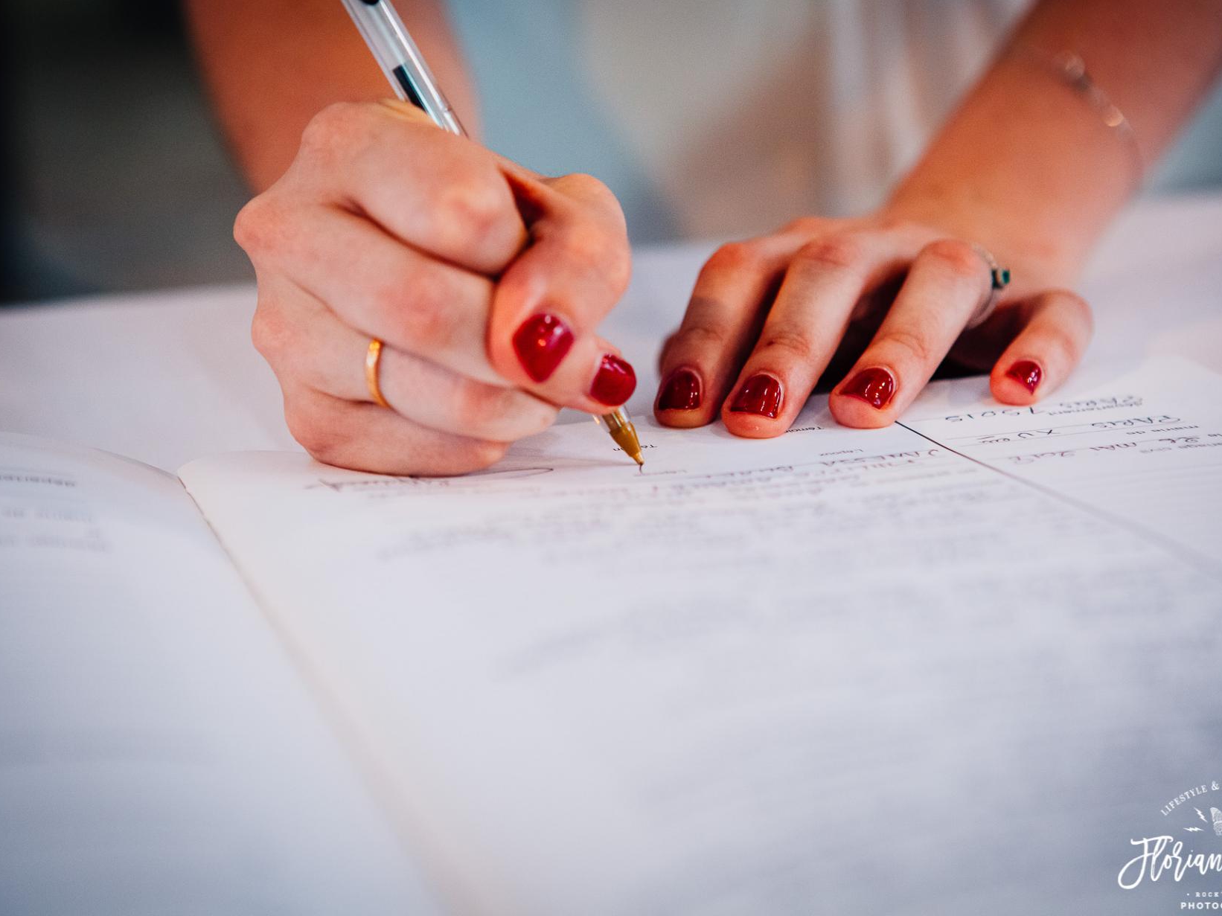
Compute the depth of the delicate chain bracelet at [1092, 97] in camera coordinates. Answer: 0.257 metres
